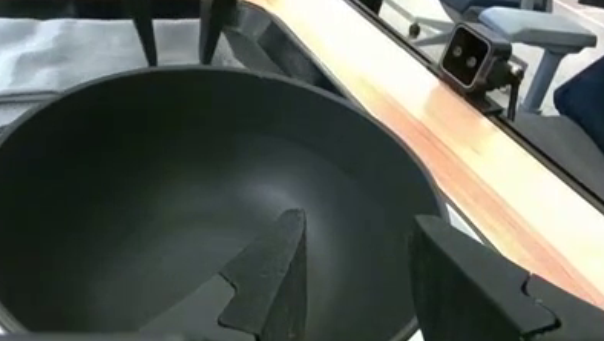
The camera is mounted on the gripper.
Relative to the camera, is the point at (244, 312) nearer than the point at (440, 149)? -> yep
Relative to the camera, is the point at (538, 36) nearer than the point at (569, 249)? -> nope
Relative to the camera, is the point at (269, 16) nearer than the point at (480, 148)? -> nope
Is it more than 100 mm from the camera to the point at (480, 96)? -> yep
Could you work out the distance between the point at (480, 148) and the point at (480, 96)? -> 50 mm
Measure the point at (269, 16) to the point at (244, 312), straight line. -> 311 mm
